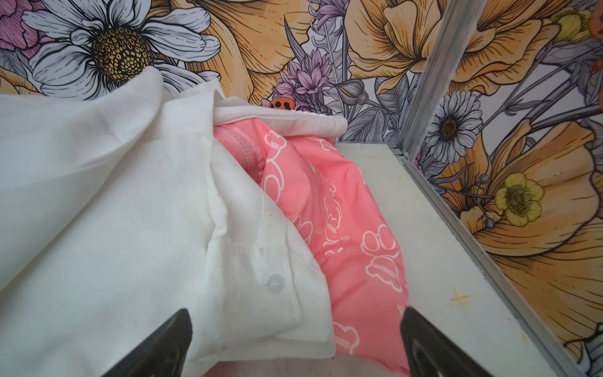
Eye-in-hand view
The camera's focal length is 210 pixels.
[request] From where this photo was taken, how far away is point (541, 221)? Report lengths in inches. Answer in a sentence.
[reply] The distance from the camera to point (541, 221) is 10.1 inches.
[request] Seen from the camera, which is farther off, point (506, 124) or point (140, 221)? Answer in a sentence.
[reply] Looking at point (506, 124) and point (140, 221), the one further back is point (506, 124).
[request] Work out which of point (543, 237) and point (192, 204) is closer to the camera. Answer in a sentence.
[reply] The nearer to the camera, of point (543, 237) and point (192, 204), is point (192, 204).
[request] Which is further off, point (447, 49) or point (352, 239)? Answer in a sentence.
[reply] Checking point (447, 49) against point (352, 239), the farther from the camera turns out to be point (447, 49).
[request] how far is point (352, 239) from point (192, 204) in real life
Report lengths in inches. Answer in a sentence.
[reply] Measured in 3D, the distance from point (192, 204) to point (352, 239) is 5.5 inches.
